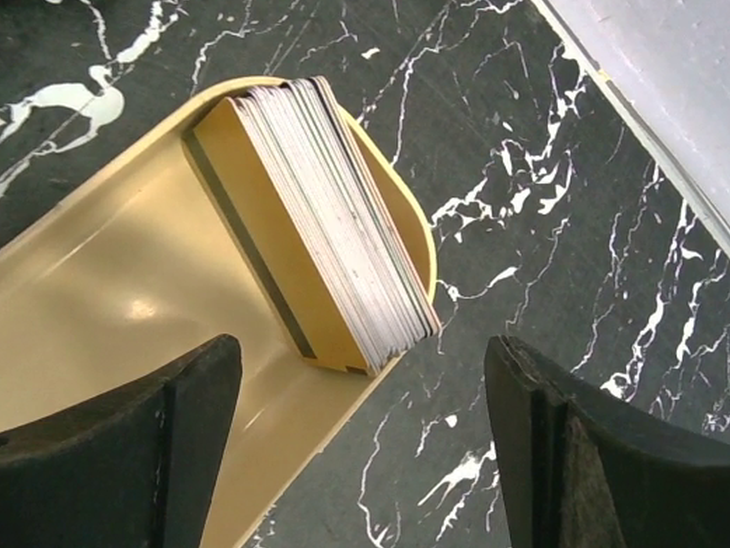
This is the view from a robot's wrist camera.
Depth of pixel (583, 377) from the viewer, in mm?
about 288 mm

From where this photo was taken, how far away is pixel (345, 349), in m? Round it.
about 0.17 m

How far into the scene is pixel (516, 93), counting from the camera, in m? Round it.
about 0.27 m

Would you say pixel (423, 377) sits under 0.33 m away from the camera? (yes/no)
yes

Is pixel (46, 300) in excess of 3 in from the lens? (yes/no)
yes

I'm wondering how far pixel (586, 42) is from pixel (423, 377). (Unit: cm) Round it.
about 20 cm

